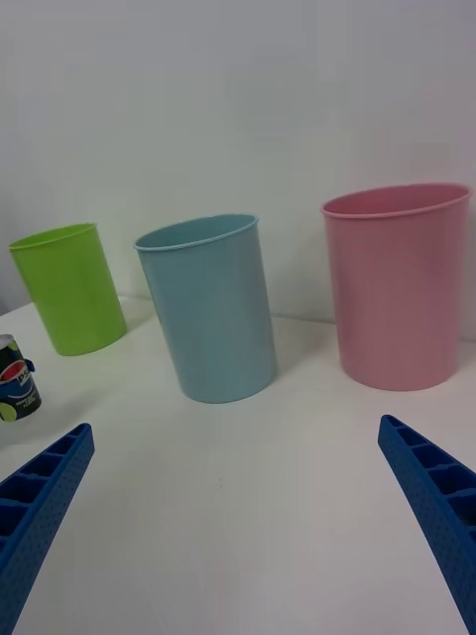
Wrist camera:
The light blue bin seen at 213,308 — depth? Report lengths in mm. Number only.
452
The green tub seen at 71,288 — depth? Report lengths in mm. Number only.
691
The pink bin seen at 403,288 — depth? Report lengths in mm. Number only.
390
